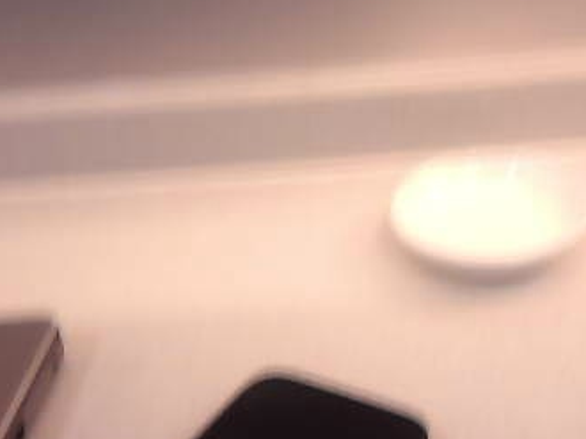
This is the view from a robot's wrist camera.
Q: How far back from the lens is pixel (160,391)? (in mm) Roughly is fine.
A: 348
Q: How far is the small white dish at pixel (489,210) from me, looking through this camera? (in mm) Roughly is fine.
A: 433
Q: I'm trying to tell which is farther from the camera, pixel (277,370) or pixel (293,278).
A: pixel (293,278)
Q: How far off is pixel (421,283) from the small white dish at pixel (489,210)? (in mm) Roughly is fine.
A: 68
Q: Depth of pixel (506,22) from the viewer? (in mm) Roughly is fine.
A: 474
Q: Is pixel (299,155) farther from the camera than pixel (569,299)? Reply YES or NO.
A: YES
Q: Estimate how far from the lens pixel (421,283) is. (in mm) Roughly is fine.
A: 395
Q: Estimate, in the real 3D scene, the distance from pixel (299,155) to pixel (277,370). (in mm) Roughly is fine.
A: 187
